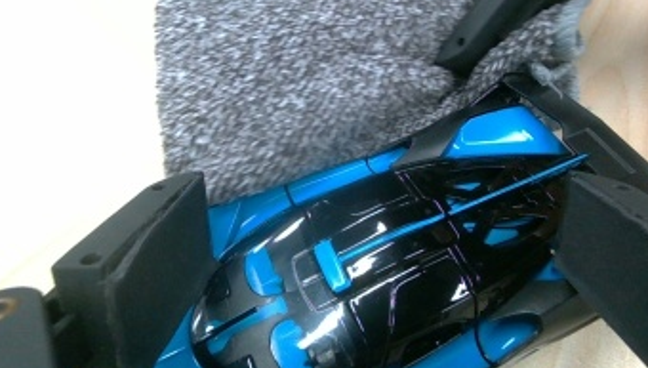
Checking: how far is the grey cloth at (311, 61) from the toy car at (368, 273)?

around 6.0 cm

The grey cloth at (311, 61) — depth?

around 11.3 cm

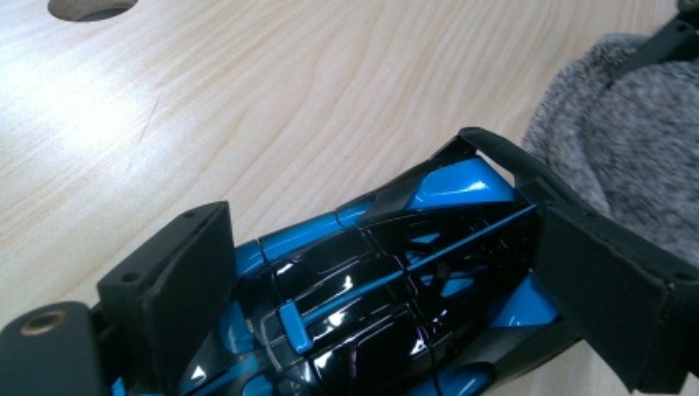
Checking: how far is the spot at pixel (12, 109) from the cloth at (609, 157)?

around 25.0 cm

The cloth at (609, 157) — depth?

around 13.2 cm

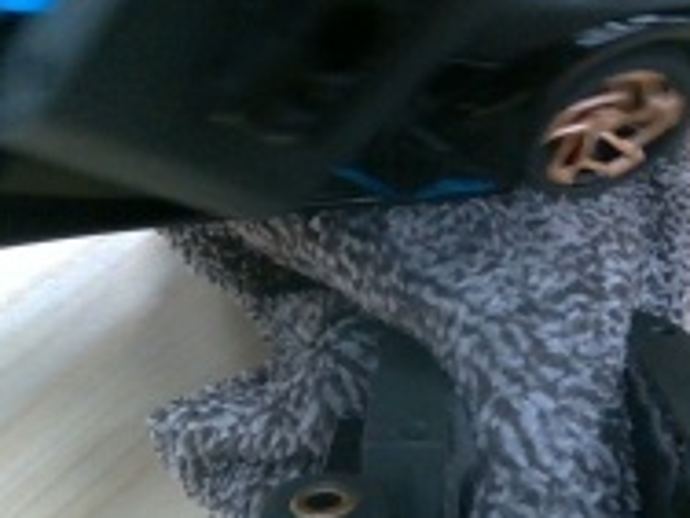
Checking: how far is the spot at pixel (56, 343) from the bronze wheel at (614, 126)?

around 11.1 cm

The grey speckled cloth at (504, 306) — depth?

around 7.4 cm

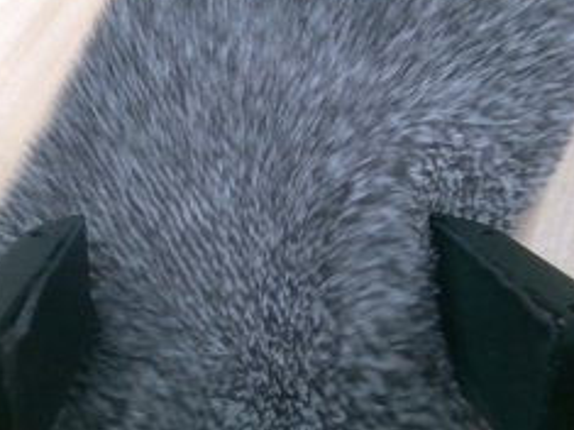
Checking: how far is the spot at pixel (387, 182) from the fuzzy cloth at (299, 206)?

around 1.7 cm

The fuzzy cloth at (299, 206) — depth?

around 10.3 cm

